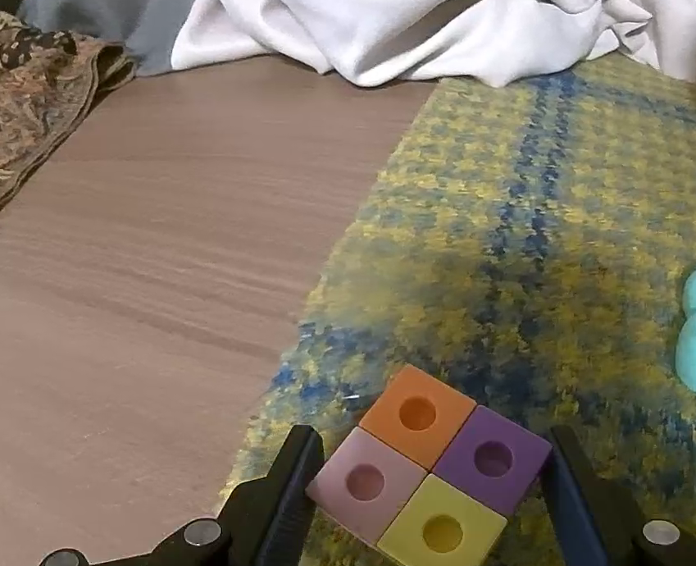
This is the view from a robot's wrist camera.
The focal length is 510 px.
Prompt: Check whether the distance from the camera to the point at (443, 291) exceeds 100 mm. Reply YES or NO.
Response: YES.

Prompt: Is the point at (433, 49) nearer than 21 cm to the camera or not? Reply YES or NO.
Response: NO.

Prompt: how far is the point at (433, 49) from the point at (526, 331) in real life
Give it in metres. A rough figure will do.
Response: I'd say 0.24 m.

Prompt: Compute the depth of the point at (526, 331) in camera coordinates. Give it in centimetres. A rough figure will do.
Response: It's 17 cm away.

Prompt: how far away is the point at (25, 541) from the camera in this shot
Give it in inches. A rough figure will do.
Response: Its depth is about 6 in.

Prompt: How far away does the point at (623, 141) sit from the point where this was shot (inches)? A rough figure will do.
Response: Somewhere near 10 in.

